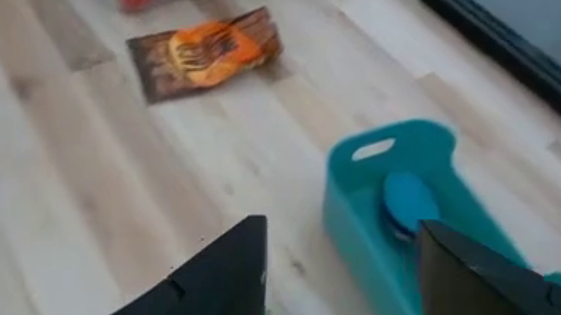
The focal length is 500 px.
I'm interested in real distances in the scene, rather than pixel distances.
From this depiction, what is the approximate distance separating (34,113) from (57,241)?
11.3 centimetres

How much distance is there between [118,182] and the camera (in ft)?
1.153

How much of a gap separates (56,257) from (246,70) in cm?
21.2

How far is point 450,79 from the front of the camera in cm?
46.9

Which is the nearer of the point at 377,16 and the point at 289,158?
the point at 289,158

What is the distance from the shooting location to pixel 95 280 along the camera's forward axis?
30.7 cm

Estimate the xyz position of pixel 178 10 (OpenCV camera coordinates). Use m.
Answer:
(-0.095, -0.139, 0.473)

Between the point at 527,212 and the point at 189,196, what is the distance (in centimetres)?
25.9

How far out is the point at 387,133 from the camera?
339 millimetres

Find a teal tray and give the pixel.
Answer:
[413, 237]

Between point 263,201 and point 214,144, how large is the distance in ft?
0.202

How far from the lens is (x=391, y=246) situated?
344 mm

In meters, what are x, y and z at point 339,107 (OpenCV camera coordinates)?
(0.050, -0.043, 0.426)

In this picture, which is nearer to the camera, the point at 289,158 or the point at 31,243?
the point at 31,243

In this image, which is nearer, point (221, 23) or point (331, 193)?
point (331, 193)

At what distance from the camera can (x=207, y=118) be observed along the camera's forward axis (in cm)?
39.8

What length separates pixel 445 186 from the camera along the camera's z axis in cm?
35.3

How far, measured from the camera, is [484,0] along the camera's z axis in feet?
7.569
